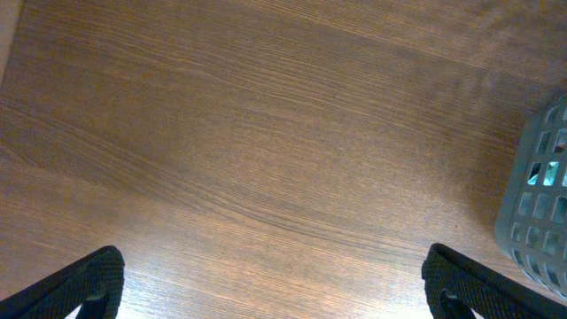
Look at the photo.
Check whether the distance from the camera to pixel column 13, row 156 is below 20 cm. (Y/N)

N

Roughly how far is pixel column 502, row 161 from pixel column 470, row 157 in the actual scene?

4.1 cm

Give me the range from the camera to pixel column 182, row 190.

37.1 cm

